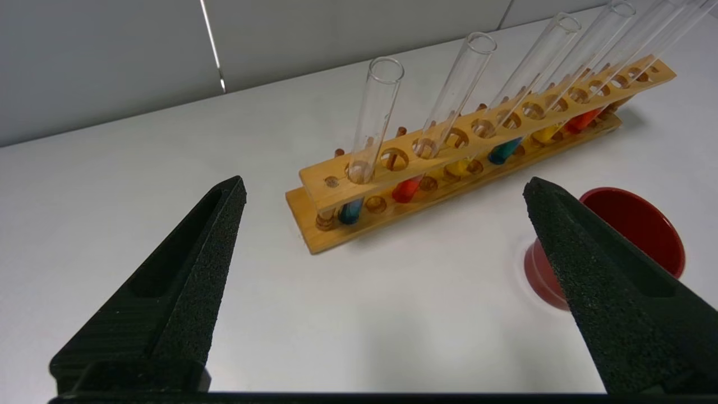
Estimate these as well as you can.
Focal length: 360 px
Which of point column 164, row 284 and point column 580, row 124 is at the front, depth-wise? point column 164, row 284
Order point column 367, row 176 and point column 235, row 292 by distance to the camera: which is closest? point column 367, row 176
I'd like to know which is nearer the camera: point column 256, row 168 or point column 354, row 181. point column 354, row 181
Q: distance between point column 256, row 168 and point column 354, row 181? around 0.15 m
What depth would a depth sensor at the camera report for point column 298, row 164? around 0.38 m
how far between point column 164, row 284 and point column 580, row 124 around 0.46 m
